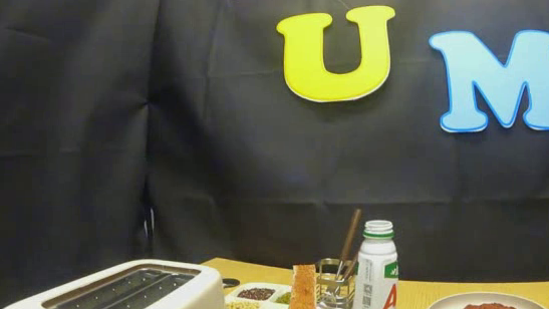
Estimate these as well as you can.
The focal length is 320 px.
**Estimate how far from the lens the point at <366, 45> is.
1. 0.755 m 2. 2.179 m 3. 1.283 m**
1. 0.755 m

**What distance is the point at <297, 262> from the camera at?
1. 0.443 m 2. 0.775 m**
2. 0.775 m

**Can you see whether the point at <230, 180> or the point at <407, 73> is farther from the camera?
1. the point at <407, 73> 2. the point at <230, 180>**
2. the point at <230, 180>

**what is distance of the point at <283, 157> to the camera
1. 0.806 m 2. 0.563 m 3. 0.393 m 4. 0.275 m**
1. 0.806 m

